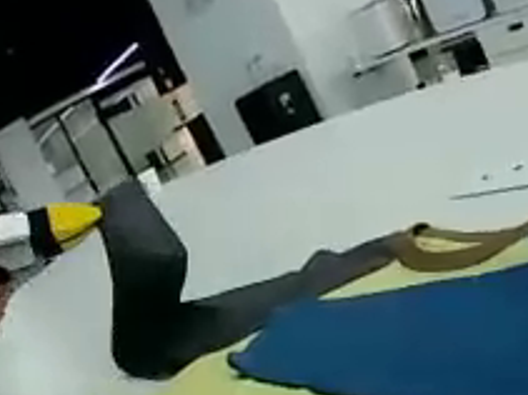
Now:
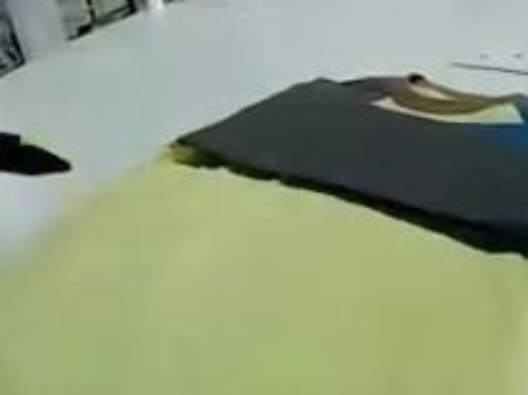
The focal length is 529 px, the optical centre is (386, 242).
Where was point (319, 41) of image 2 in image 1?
[314, 204]
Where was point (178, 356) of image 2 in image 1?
out of view
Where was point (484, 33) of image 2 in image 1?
[478, 150]
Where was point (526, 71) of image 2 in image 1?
out of view
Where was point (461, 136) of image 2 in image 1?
[486, 298]
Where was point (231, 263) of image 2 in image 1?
out of view
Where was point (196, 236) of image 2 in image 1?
out of view
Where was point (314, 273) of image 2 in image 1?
out of view
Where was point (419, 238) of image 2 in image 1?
out of view
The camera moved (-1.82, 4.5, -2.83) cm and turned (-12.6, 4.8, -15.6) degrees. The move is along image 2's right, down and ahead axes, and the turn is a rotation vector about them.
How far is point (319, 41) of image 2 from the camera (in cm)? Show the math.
Match in image 1: (314, 204)
Lens distortion: too large to triangulate
Estimated depth ≈ 65.0 cm
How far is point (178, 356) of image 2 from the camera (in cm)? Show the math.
Match in image 1: out of view, so can't triangulate
Estimated depth ≈ 21.7 cm
